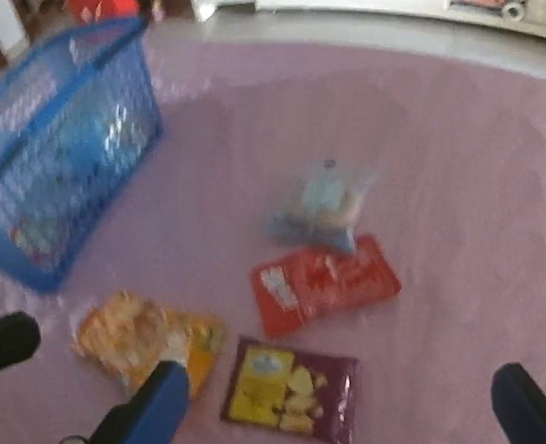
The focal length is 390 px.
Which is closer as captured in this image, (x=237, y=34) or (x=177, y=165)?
(x=177, y=165)

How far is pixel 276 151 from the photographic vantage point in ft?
1.082

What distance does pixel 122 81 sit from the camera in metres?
0.300

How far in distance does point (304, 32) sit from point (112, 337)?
4.714 ft

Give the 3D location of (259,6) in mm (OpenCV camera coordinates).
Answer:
(-96, -948, 1525)

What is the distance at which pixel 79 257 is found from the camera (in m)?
0.303

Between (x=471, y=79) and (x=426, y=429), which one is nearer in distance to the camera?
(x=426, y=429)

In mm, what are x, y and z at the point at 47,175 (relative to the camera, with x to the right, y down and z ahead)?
(-169, -37, 254)

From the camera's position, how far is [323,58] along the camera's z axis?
0.418 metres

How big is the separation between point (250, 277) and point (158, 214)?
0.106 metres

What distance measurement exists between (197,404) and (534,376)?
0.664 ft

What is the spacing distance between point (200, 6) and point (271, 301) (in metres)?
1.777

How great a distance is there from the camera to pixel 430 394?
0.186 meters

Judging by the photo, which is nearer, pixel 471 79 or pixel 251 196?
pixel 251 196

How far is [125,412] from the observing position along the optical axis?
0.077m

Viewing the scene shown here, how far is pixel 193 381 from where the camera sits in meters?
0.206

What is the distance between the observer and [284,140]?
33.6cm

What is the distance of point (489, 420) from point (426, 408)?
3.8cm

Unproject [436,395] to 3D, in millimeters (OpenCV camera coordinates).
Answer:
(88, 96, 185)

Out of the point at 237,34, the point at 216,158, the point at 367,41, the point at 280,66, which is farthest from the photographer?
the point at 237,34

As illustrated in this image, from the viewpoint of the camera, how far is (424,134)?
1.023 ft

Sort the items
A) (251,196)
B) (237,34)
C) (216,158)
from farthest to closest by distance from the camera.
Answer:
(237,34) → (216,158) → (251,196)

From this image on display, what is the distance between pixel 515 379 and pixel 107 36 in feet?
1.373
